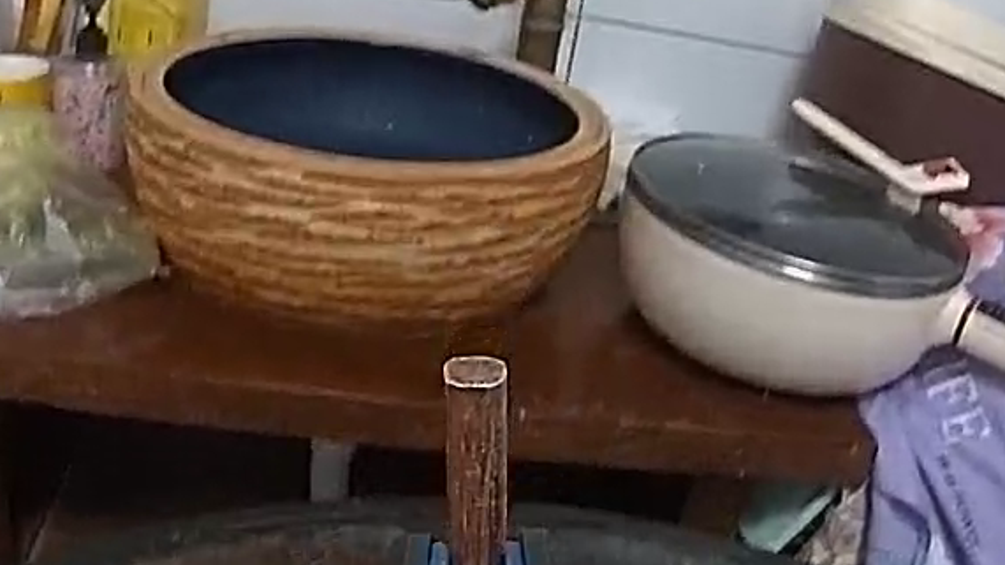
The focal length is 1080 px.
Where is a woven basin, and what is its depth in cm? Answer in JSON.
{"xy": [312, 176], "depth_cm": 68.4}
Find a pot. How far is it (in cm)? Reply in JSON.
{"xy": [782, 271], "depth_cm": 72.2}
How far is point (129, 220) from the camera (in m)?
0.786
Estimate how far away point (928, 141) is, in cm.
89.8
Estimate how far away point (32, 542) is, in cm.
85.9
